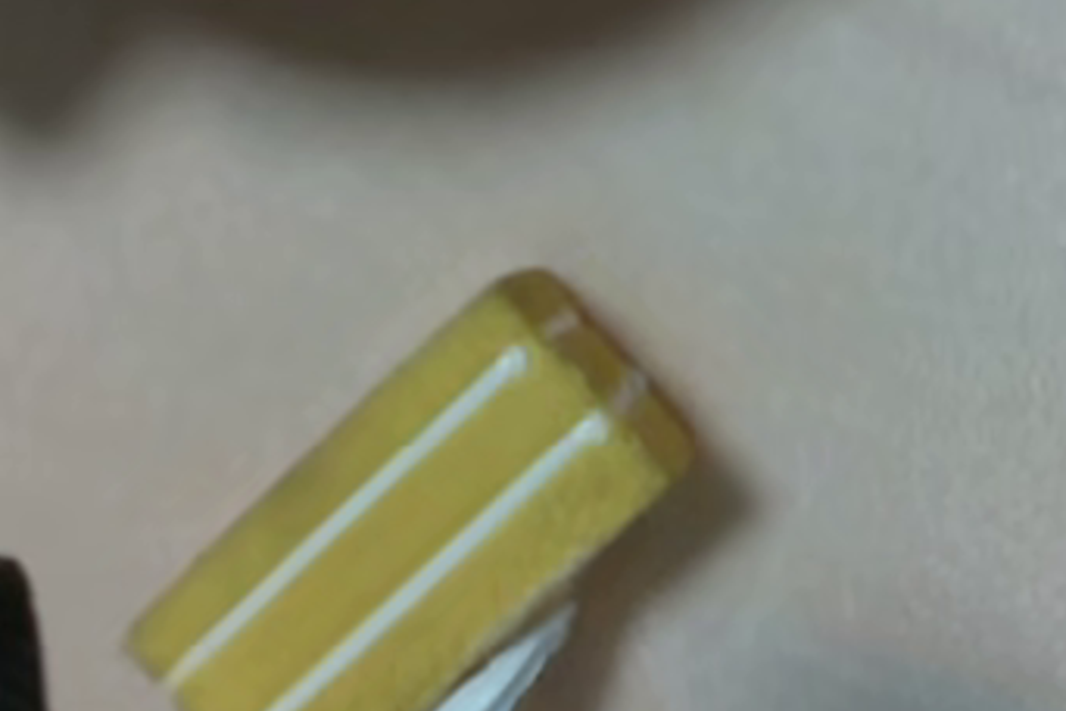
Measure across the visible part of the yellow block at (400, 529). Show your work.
Real size ≈ 3.1 cm
Edge pixels: (322, 445), (505, 641)
Apparent size = sqrt((505 - 322)^2 + (641 - 445)^2) = 268 px
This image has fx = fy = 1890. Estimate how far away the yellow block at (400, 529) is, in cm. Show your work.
Distance = focal length * real size / apparent size = 1890 * 3.1 / 268 = 21.9 cm
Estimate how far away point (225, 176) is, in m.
0.252
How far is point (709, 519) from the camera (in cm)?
24.4
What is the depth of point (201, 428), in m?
0.253
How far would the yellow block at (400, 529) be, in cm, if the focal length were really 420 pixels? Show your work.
Distance = focal length * real size / apparent size = 420 * 3.1 / 268 = 4.9 cm
